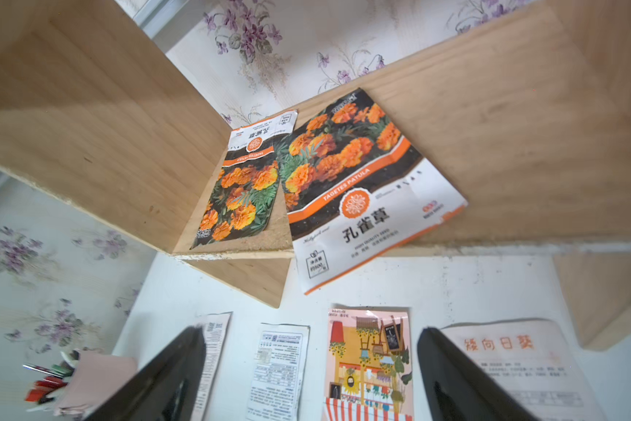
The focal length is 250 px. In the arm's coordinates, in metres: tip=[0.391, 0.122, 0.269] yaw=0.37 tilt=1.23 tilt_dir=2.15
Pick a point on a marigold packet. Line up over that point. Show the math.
Marigold packet: at (367, 195)
Going straight down, the gripper lands at: (355, 363)
Offset right in the image ≈ 0.022 m
Offset up in the image ≈ 0.096 m
Image right, in the arm's axes = (cos(yaw), sin(yaw)) = (cos(0.37), sin(0.37)) = (0.932, 0.362)
Image up, in the arm's axes = (-sin(yaw), cos(yaw)) = (-0.362, 0.932)
Move = offset right × image right + offset up × image up = 0.022 × (0.932, 0.362) + 0.096 × (-0.362, 0.932) = (-0.014, 0.097) m
Goal = tip + move = (0.391, 0.122) + (-0.014, 0.097) = (0.377, 0.219) m
Distance to move = √((-0.014)² + 0.097²) = 0.098 m
Lined up to begin with (within 0.02 m)? 0.098 ≥ 0.02, so no
